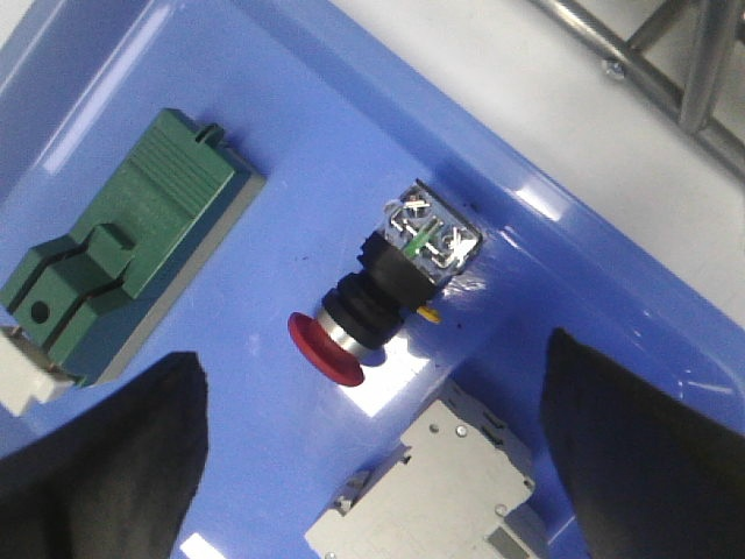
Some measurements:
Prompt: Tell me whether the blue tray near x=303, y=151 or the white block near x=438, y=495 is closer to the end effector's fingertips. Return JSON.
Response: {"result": "white block"}

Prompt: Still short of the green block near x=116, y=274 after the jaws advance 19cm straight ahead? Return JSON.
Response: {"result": false}

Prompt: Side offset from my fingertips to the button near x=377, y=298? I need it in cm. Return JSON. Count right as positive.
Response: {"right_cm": 0.3}

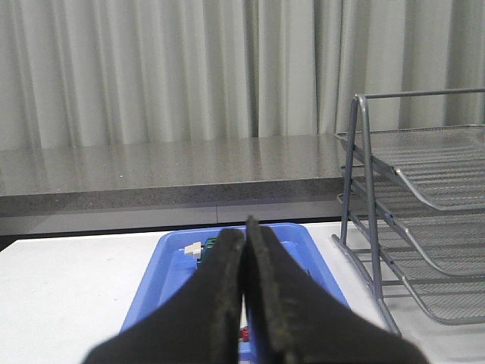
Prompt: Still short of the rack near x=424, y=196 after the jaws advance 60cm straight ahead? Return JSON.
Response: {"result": false}

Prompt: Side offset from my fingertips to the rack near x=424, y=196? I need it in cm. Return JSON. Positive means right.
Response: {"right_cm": 18.7}

